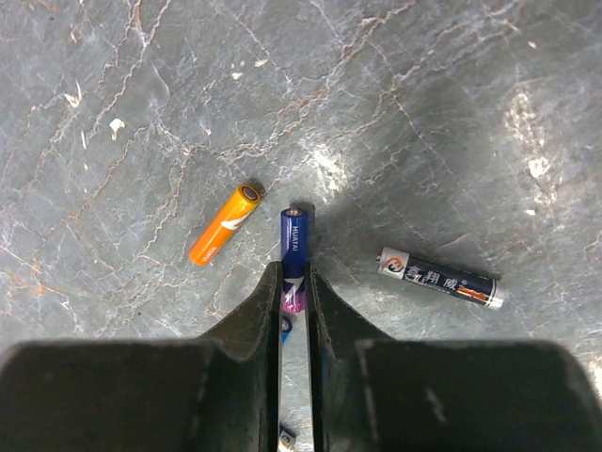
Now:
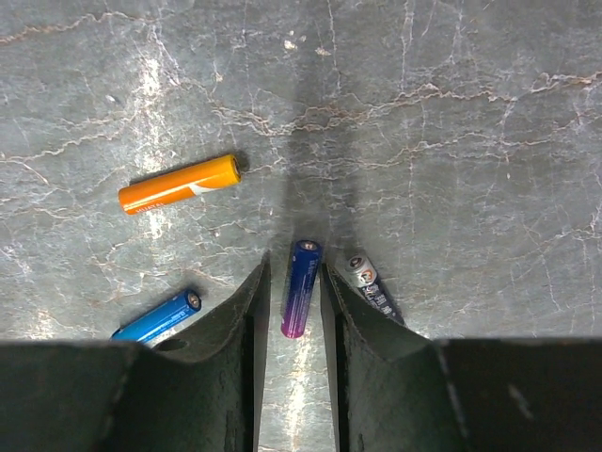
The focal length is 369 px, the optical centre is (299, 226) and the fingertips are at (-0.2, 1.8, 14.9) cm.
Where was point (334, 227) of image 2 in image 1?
[364, 207]
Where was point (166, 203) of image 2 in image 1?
[219, 246]
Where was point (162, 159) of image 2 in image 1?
[207, 213]
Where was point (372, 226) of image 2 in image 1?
[402, 188]
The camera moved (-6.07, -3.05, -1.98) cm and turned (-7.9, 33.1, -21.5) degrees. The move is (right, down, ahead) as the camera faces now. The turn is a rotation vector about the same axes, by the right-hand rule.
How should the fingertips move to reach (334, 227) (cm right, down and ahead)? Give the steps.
In image 1: (364, 207)
Lens distortion: small
Corrected for the turn = (364, 207) rotated by (7.9, -33.1, 21.5) degrees = (159, 137)
Disparity in x = 159 - 334 = -175 px
Pixels from centre = 159 - 299 = -140 px
Depth = (focal length * move right - pixels from centre * move ahead) / disparity = (369 * (-6.07) - (-140) * (-1.98)) / (-175) = (-2239.83 - 277.2) / (-175) = -2517.03 / (-175) = 14.4 cm
Right of the camera = (x - centre x) * depth / focal length = (334 - 299) * 14.4 / 369 = 1.4 cm
Down from the camera = (y - centre y) * depth / focal length = (227 - 226) * 14.4 / 369 = 0.0 cm
Offset = (right, down, depth) - fingertips = (1.4, 0.0, 14.4) - (-0.2, 1.8, 14.9) = (1.6, -1.8, -0.5) cm
Would the fingertips close on that exact spot? maybe
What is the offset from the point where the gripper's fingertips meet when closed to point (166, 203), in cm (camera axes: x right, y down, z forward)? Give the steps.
In image 1: (219, 246)
Lens distortion: small
Corrected for the turn = (219, 246) rotated by (7.9, -33.1, 21.5) degrees = (-61, 98)
Disparity in x = -61 - 166 = -227 px
Pixels from centre = -61 - 299 = -360 px
Depth = (focal length * move right - pixels from centre * move ahead) / disparity = (369 * (-6.07) - (-360) * (-1.98)) / (-227) = (-2239.83 - 712.8) / (-227) = -2952.63 / (-227) = 13.0 cm
Right of the camera = (x - centre x) * depth / focal length = (166 - 299) * 13.0 / 369 = -4.7 cm
Down from the camera = (y - centre y) * depth / focal length = (203 - 226) * 13.0 / 369 = -0.8 cm
Offset = (right, down, depth) - fingertips = (-4.7, -0.8, 13.0) - (-0.2, 1.8, 14.9) = (-4.5, -2.6, -1.9) cm
Would the fingertips close on that exact spot? no
